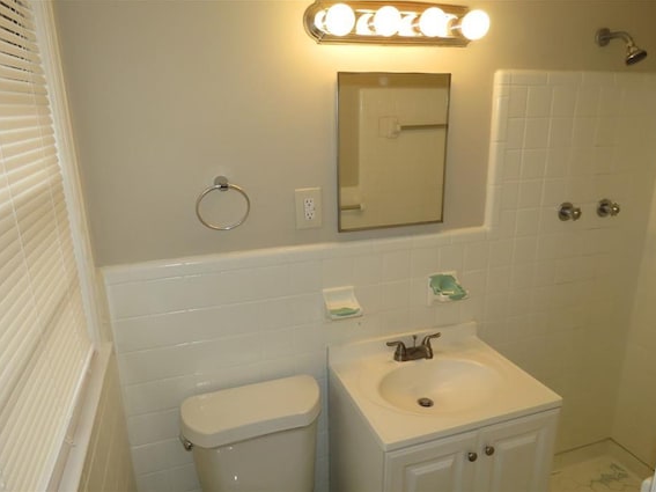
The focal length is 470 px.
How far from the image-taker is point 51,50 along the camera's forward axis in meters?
1.06

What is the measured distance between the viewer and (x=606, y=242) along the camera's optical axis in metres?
1.90

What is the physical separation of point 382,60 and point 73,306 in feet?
3.56

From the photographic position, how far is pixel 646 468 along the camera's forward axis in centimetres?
208

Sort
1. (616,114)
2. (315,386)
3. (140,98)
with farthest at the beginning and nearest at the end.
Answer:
1. (616,114)
2. (315,386)
3. (140,98)

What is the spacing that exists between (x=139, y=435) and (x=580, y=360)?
1.79 metres

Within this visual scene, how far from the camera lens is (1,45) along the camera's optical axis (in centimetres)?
79

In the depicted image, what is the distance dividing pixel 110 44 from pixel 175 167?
338 mm

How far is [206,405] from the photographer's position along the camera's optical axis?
140 centimetres

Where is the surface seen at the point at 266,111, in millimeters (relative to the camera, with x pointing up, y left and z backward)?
(387, 177, -1346)

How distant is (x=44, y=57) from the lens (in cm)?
104

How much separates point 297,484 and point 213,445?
0.32m

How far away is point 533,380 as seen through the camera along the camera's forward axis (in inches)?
57.6

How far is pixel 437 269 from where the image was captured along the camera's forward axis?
5.45 ft

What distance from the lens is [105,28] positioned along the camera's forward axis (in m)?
1.17

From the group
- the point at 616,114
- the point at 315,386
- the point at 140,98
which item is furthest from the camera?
the point at 616,114

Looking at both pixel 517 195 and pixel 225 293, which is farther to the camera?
pixel 517 195

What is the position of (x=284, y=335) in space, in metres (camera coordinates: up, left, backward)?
(-0.30, 0.15, -1.55)

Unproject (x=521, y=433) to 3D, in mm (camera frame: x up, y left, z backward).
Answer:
(-552, -569, -1367)

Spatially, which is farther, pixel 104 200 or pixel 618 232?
pixel 618 232

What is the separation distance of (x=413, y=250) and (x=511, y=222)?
0.41m

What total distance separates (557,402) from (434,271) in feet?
1.82
